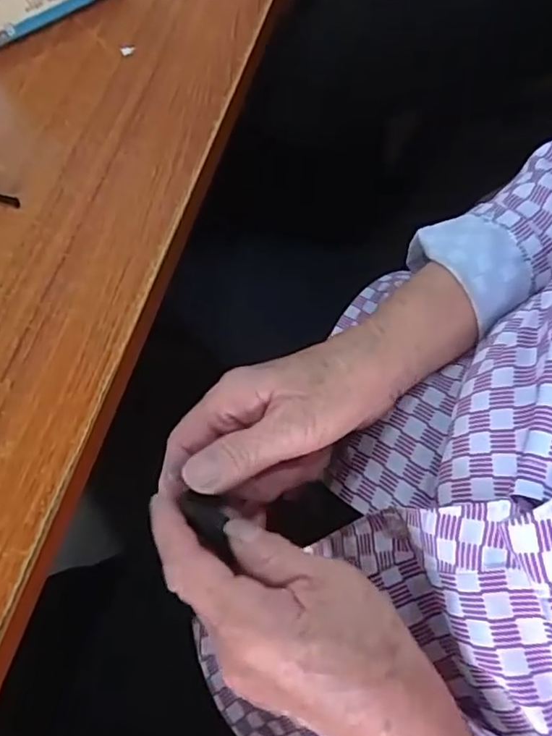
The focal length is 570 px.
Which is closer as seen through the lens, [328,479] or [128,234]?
[328,479]

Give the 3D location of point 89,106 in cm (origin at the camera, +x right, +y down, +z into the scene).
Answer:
(-14.2, -20.0, 42.1)

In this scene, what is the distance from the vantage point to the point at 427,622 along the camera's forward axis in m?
0.291

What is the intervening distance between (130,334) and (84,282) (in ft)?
0.165

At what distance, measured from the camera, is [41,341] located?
361 mm

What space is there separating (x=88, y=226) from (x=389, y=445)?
24.8 centimetres

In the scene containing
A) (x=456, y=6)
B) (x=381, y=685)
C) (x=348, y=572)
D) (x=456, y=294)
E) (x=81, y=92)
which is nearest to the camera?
(x=381, y=685)

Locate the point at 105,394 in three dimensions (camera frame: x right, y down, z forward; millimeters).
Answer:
(-103, 15, 348)

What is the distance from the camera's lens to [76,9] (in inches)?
17.37

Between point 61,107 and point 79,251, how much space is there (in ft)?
0.426

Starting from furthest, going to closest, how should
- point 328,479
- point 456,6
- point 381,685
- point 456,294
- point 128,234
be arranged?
point 456,6 > point 128,234 > point 328,479 > point 456,294 > point 381,685

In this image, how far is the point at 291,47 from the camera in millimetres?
583

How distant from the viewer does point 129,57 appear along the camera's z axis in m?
0.434

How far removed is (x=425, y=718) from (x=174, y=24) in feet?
1.571

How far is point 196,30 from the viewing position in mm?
433

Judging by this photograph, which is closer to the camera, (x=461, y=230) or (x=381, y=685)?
(x=381, y=685)

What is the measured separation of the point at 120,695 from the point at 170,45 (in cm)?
60.4

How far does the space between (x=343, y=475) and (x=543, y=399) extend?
12.6 centimetres

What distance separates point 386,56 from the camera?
0.603 metres

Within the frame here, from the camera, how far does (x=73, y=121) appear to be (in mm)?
418

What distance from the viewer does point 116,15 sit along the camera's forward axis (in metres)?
0.445

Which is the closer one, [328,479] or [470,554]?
[470,554]

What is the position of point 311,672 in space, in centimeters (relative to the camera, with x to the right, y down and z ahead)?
(1.4, 11.8, 23.1)
